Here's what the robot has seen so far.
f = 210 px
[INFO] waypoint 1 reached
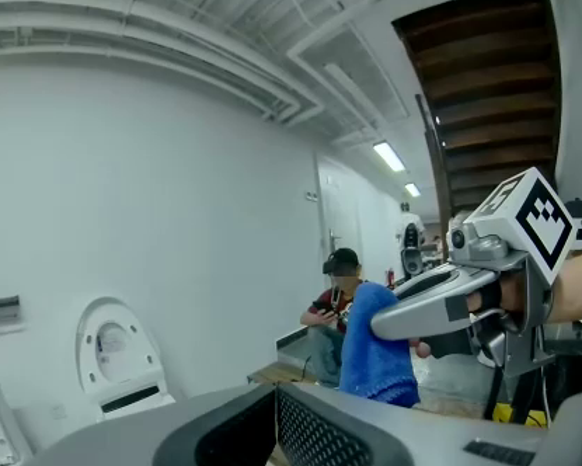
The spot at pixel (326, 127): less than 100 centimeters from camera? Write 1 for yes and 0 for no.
0

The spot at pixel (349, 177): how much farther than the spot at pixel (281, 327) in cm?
159 centimeters

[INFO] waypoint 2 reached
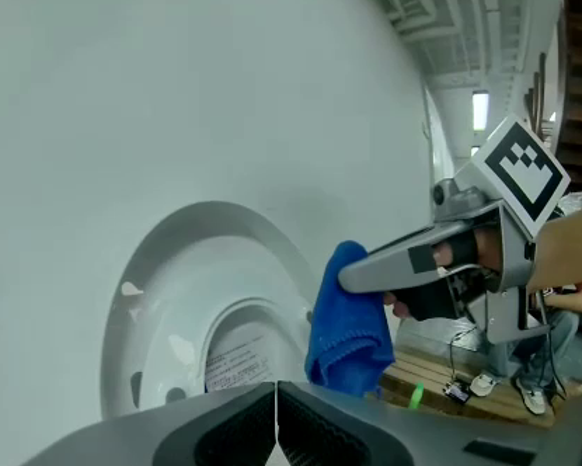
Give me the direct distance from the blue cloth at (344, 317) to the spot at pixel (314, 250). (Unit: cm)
37 centimeters

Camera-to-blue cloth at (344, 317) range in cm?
17 centimeters

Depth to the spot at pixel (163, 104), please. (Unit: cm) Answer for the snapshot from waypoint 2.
28 centimeters

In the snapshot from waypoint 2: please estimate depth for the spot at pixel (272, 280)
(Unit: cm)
35 centimeters

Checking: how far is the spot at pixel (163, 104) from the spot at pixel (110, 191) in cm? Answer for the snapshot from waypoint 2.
15 centimeters

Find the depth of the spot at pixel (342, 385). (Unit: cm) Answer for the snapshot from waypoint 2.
16 centimeters

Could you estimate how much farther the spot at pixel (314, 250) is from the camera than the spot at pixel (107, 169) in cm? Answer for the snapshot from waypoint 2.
31 centimeters

